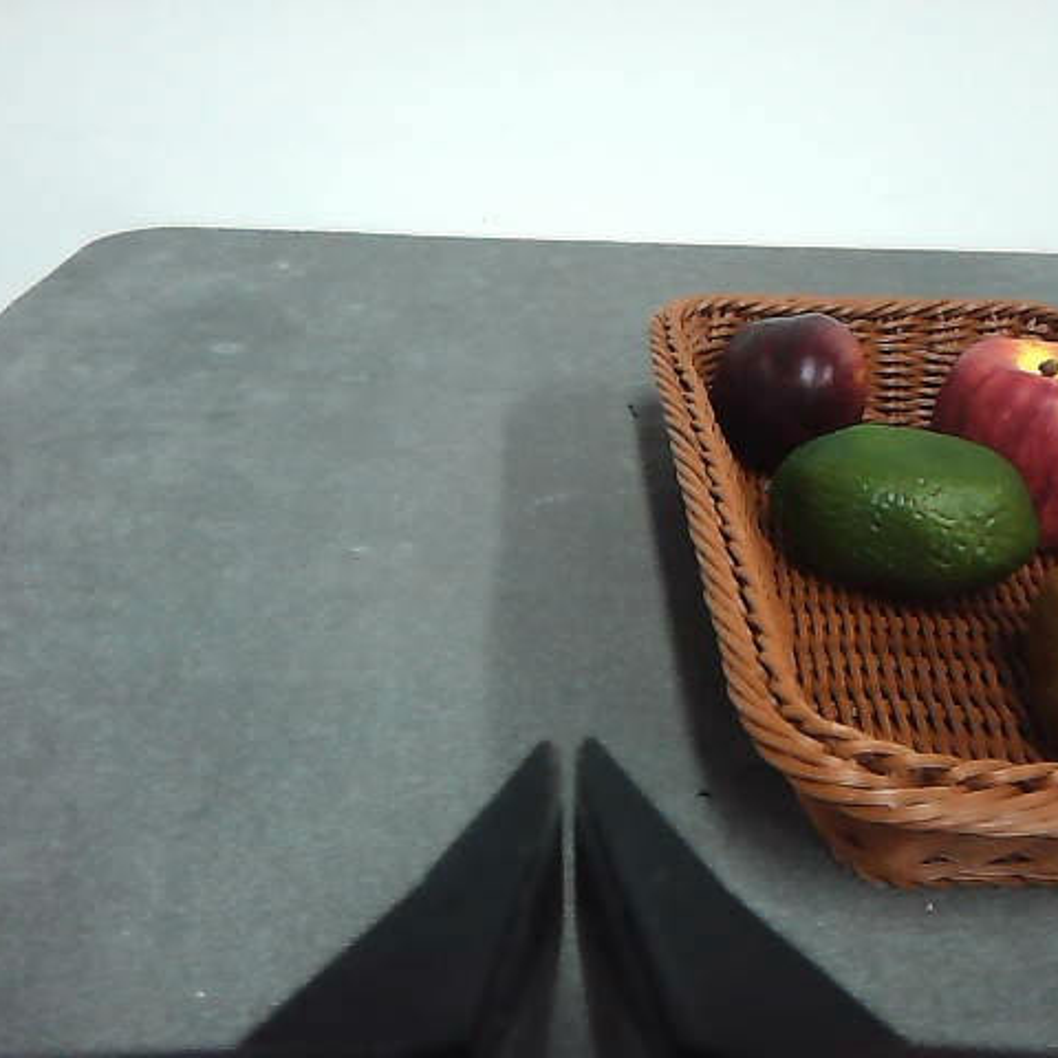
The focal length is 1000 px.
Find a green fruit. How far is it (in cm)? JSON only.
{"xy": [889, 508], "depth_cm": 31.1}
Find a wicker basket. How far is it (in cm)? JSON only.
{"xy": [884, 704], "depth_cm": 29.4}
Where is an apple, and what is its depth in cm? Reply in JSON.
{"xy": [1054, 406], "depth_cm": 33.3}
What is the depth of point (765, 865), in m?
0.256
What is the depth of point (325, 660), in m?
0.315
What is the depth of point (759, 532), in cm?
36.1
